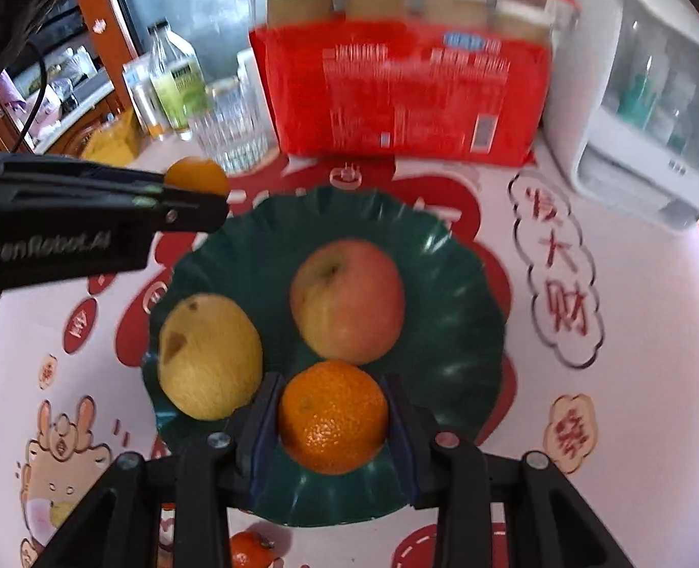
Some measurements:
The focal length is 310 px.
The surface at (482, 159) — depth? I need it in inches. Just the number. 12
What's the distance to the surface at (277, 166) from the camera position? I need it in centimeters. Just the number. 32
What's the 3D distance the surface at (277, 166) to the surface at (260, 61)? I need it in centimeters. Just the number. 12
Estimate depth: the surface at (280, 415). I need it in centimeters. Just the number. 10
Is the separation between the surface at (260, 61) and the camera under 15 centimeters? No.
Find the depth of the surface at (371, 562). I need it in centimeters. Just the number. 13
